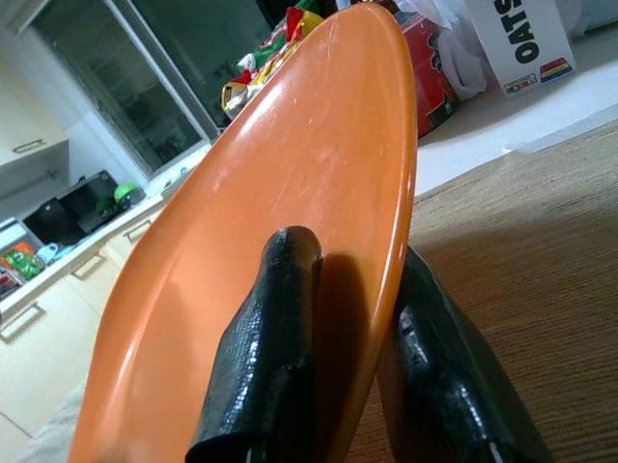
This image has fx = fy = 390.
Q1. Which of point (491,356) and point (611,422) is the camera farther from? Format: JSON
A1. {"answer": "point (611,422)"}

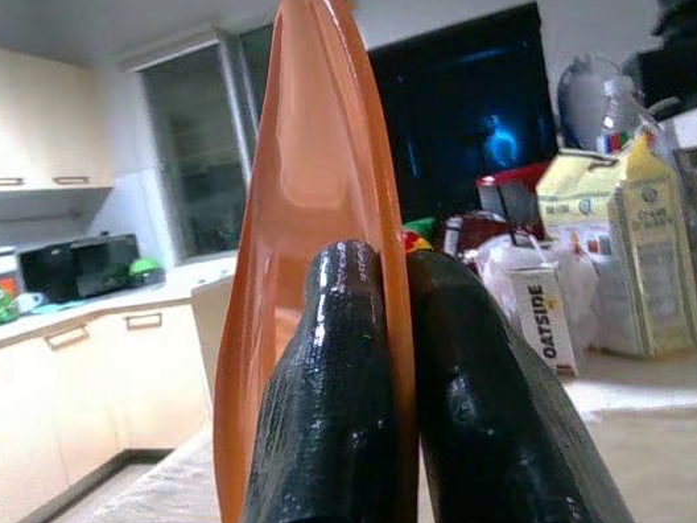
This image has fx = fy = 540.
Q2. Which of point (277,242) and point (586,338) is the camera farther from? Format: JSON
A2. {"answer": "point (586,338)"}

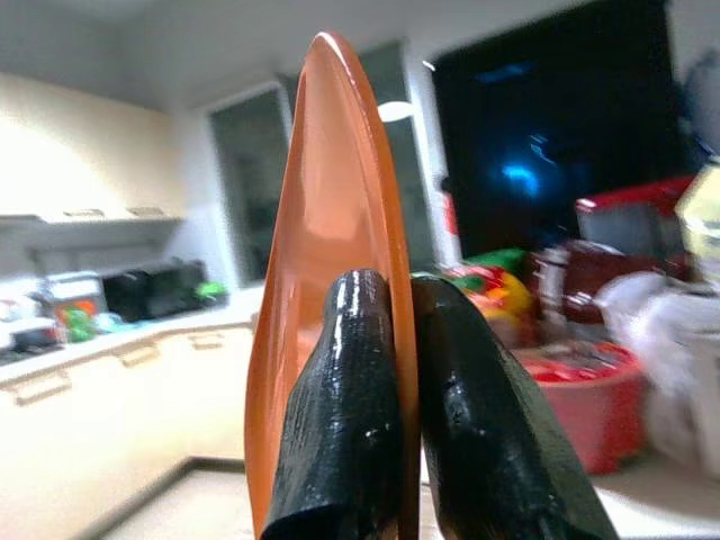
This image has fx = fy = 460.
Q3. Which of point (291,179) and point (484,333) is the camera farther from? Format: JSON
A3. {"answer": "point (291,179)"}

